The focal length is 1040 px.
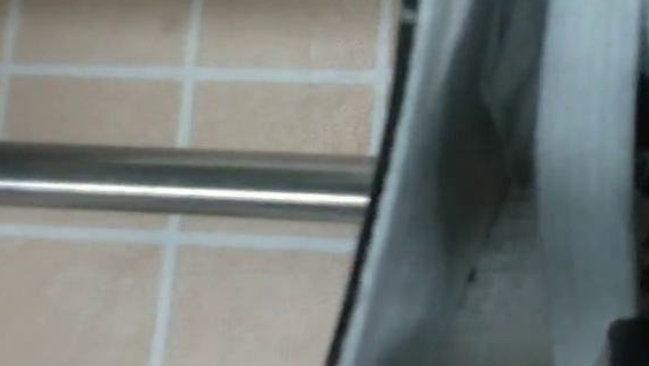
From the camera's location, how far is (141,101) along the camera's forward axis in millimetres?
273

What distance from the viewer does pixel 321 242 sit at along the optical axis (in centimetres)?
25.2

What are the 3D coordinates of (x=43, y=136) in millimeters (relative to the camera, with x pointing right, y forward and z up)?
(-71, 280, 12)

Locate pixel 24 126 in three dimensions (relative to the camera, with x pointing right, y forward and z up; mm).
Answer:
(-76, 282, 15)

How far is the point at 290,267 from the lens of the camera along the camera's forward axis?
0.253 metres

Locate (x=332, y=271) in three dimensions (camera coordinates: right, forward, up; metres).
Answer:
(0.002, 0.250, -0.021)

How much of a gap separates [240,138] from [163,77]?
27 mm

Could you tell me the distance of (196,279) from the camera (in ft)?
0.855

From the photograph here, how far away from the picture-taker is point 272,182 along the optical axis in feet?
0.829

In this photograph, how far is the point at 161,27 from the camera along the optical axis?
0.900ft

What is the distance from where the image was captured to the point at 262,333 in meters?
0.253

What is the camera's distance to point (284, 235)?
0.255m

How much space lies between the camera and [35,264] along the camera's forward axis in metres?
0.275
